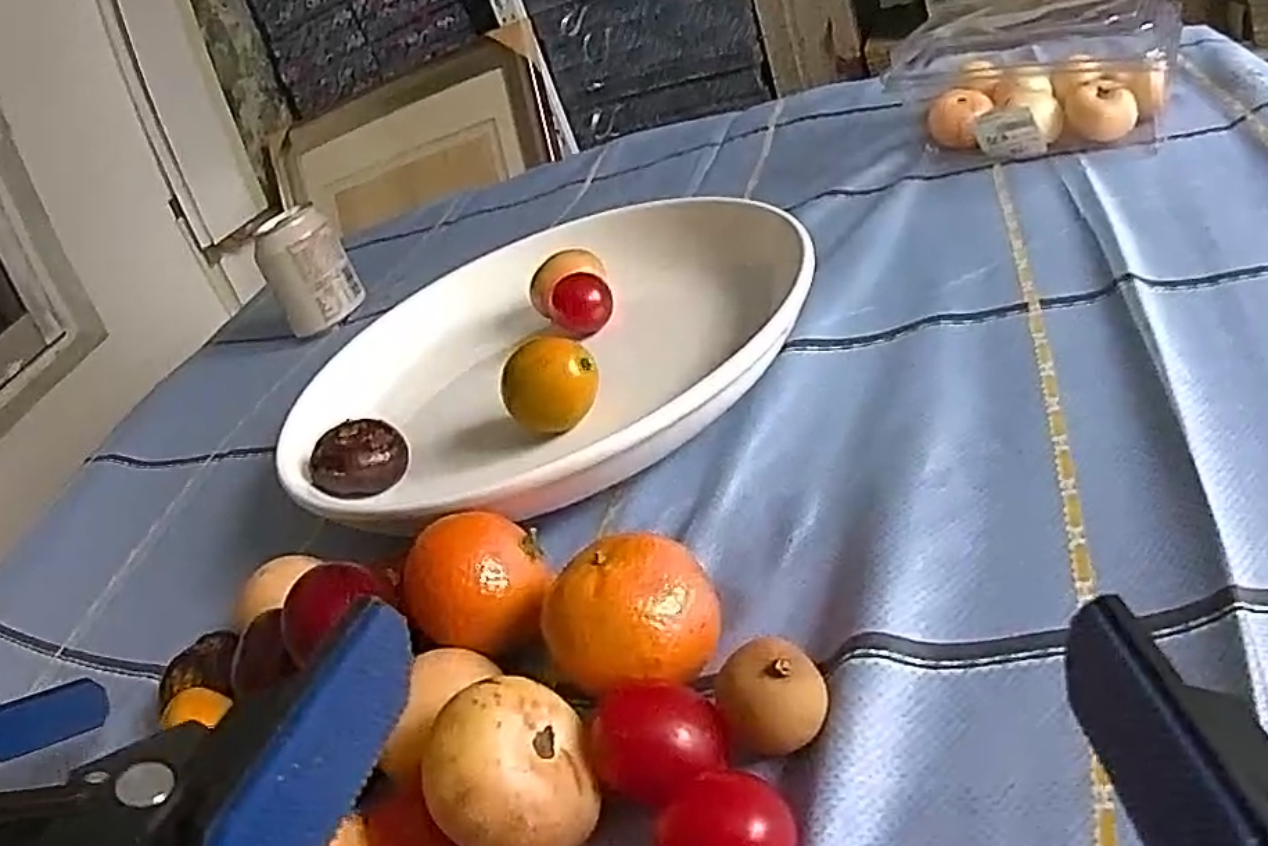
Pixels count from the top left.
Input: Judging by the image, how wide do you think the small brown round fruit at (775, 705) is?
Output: 2.5 cm
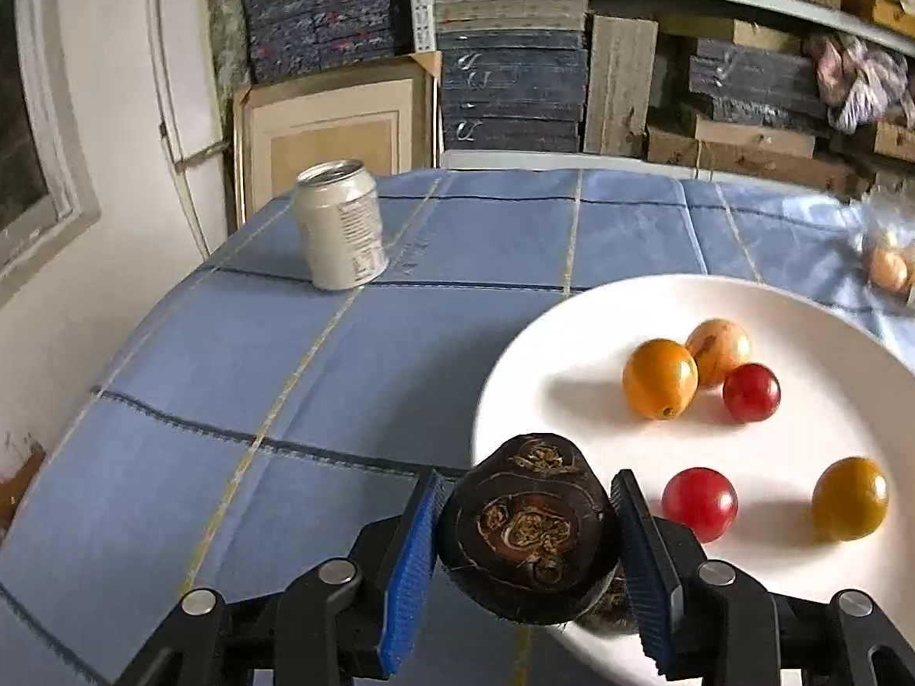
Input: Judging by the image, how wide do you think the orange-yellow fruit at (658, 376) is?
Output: 3.6 cm
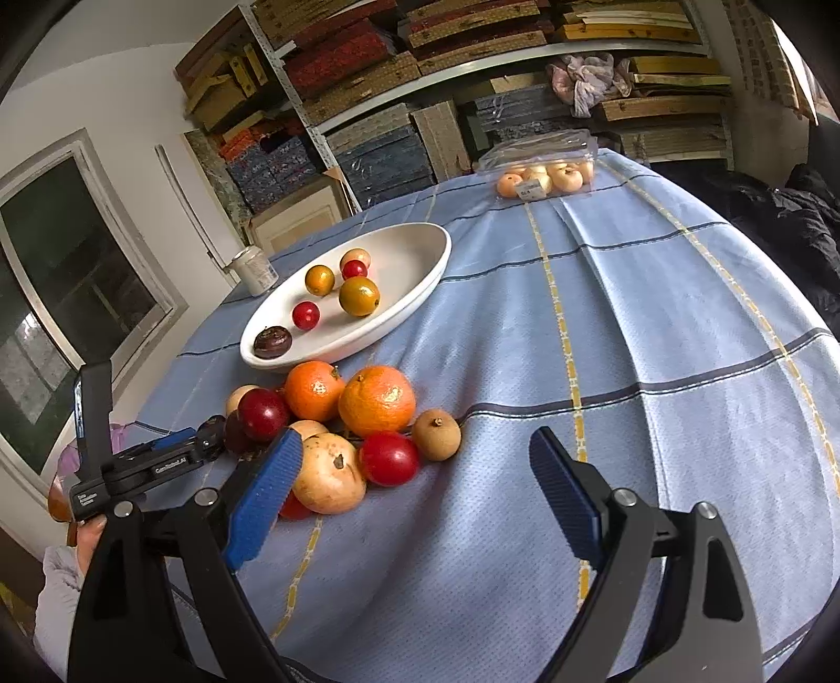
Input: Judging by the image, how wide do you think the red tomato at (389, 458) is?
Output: 3.2 cm
